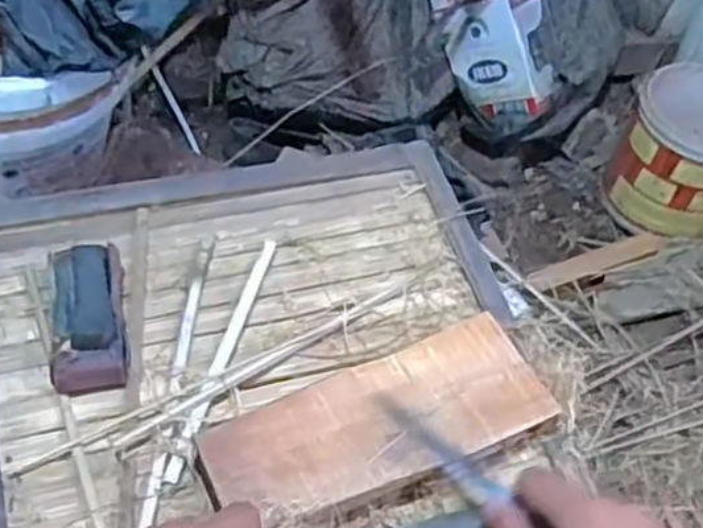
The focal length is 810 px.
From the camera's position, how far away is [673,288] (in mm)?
1066

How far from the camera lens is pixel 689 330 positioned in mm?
1026

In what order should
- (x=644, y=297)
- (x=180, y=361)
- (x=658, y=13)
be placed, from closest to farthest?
(x=180, y=361) → (x=644, y=297) → (x=658, y=13)

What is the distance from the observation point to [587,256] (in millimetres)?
1099

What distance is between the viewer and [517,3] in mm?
1113

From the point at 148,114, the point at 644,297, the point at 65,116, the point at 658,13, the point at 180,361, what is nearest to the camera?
the point at 180,361

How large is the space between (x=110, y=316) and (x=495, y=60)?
801 mm

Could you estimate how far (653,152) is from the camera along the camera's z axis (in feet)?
3.555

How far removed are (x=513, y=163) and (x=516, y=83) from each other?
0.123 metres

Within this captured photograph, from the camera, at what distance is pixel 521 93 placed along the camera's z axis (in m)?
1.161

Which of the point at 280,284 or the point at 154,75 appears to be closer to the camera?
the point at 280,284

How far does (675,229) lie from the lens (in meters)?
1.160

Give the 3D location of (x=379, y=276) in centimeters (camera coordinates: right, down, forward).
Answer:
(2.1, 1.0, 62.2)

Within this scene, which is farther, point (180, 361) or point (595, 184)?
point (595, 184)

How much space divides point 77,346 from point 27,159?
0.365 m

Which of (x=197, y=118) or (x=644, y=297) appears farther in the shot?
(x=197, y=118)

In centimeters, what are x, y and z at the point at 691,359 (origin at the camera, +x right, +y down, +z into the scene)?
(41.4, 11.6, 100.3)

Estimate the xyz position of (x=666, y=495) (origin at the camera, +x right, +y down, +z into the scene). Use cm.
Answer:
(34.7, 25.5, 90.6)

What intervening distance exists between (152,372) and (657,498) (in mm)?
626

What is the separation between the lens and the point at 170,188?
63.0 cm

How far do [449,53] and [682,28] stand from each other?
17.12 inches

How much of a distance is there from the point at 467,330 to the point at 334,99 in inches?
26.92

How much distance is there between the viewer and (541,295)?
1.028 meters
